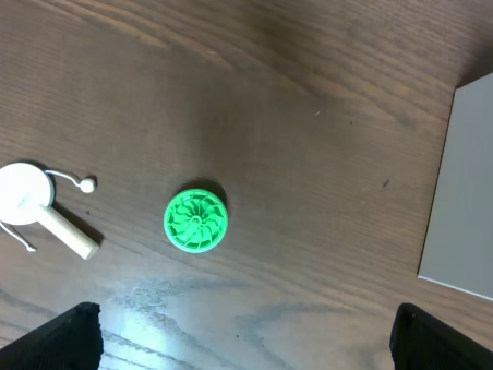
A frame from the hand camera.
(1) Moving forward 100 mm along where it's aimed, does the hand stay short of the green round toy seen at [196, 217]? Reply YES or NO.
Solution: YES
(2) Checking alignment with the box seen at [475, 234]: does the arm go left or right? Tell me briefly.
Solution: Relative to my fingers, the box seen at [475, 234] is on my right.
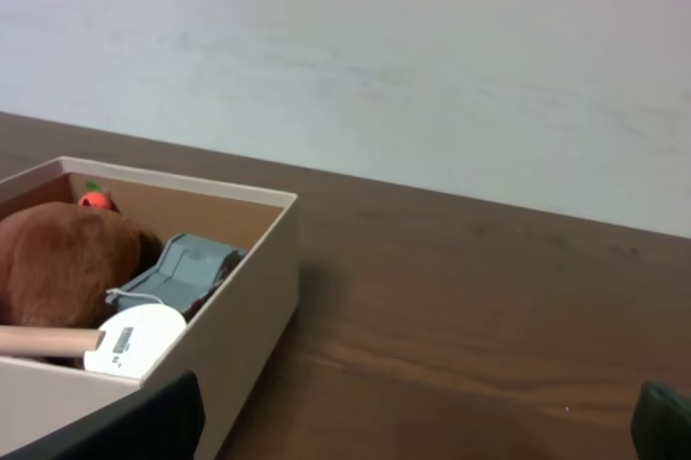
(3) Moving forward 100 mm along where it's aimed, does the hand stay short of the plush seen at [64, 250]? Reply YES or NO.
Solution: YES
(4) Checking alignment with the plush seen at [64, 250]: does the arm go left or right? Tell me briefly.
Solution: Relative to my fingers, the plush seen at [64, 250] is on my left.
